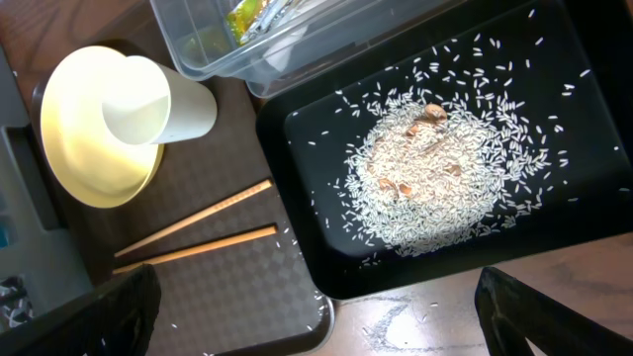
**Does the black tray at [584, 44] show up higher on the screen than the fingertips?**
yes

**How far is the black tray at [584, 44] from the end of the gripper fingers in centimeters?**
27.9

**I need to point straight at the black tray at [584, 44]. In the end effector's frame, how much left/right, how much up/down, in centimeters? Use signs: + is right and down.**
20.0, -6.2

